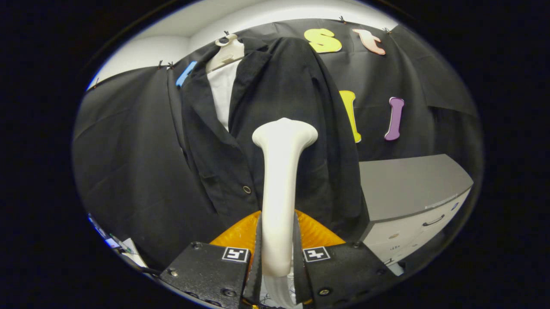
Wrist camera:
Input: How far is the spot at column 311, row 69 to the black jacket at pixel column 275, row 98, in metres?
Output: 0.111 metres
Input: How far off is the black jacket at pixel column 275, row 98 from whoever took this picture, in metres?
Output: 0.257 metres
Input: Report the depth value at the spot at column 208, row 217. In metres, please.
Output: 1.011 metres
